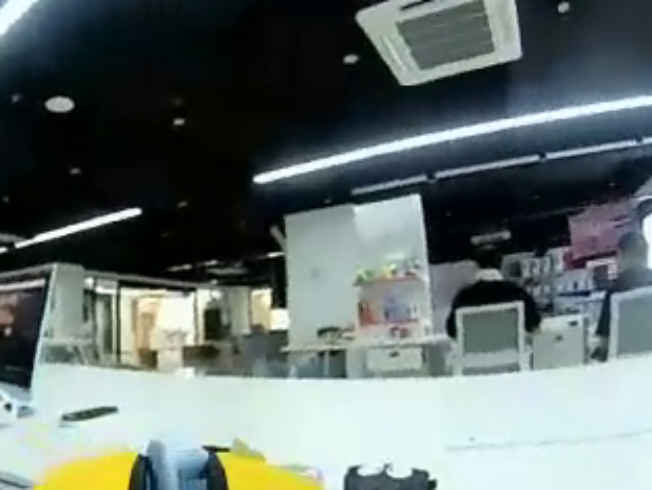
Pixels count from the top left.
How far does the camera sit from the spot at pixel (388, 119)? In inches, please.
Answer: 143.4
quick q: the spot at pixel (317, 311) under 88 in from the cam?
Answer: Nope.
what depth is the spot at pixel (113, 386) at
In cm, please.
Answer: 93.2
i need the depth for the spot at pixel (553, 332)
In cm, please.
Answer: 274.2
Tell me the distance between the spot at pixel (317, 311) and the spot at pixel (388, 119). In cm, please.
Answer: 268.1
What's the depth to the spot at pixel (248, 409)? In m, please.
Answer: 0.726
